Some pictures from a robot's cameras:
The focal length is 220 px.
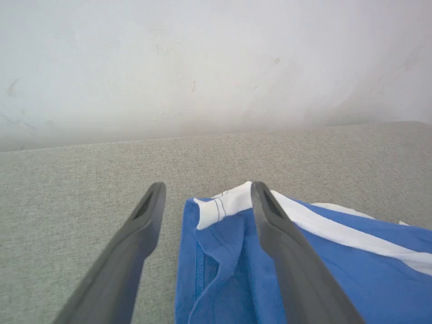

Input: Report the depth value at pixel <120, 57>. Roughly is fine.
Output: 283 mm.
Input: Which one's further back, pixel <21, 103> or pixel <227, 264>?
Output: Pixel <21, 103>.
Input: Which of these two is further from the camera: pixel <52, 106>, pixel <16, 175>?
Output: Pixel <52, 106>.
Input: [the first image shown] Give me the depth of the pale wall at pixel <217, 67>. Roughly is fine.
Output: 330 mm.
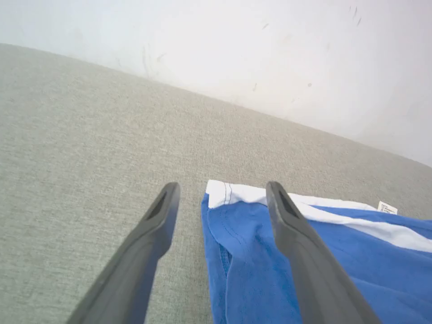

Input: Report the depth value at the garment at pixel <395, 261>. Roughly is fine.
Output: 198 mm.
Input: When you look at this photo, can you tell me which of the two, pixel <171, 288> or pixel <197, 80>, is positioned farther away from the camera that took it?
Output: Pixel <197, 80>.
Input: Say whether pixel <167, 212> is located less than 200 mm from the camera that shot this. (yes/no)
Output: Yes.
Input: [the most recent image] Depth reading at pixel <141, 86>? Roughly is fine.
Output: 375 mm.
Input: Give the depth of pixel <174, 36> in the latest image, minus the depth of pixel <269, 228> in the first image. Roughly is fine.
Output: 418 mm.
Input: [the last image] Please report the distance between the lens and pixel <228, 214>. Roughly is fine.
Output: 195 mm.
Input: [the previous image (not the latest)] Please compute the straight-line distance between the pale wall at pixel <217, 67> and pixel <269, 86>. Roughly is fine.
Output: 105 mm.
